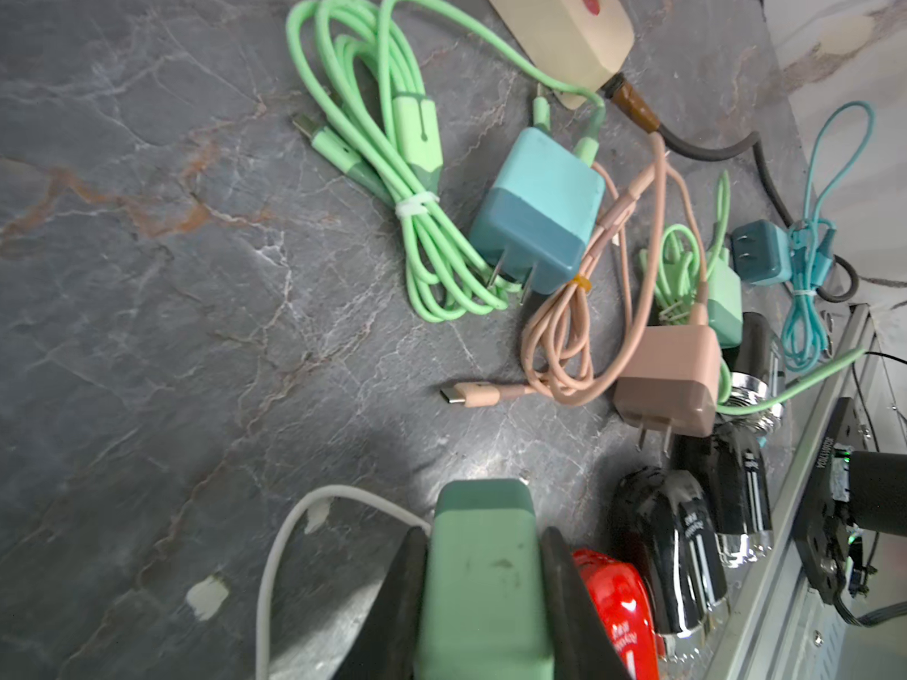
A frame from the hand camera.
depth of the sage-green charger block at (x=482, y=607) (centimetres)	7.4
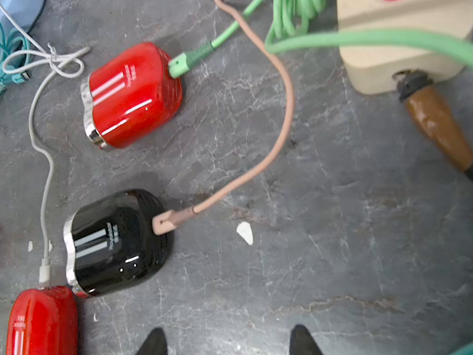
depth of the black shaver at (x=115, y=242) (centimetres)	17.7
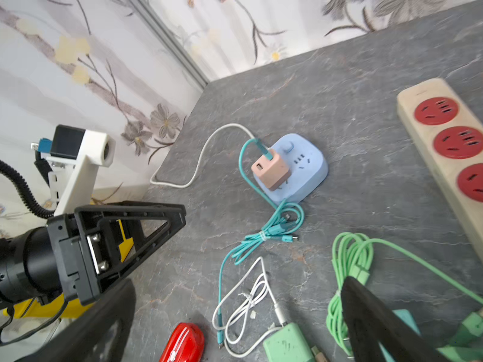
depth of the red shaver at (x=183, y=344) (centimetres)	27.2
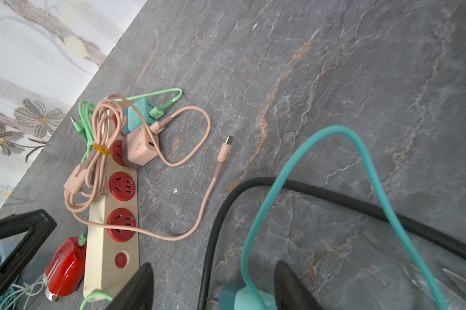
depth of the red shaver at (x=65, y=267) (centimetres)	26.3
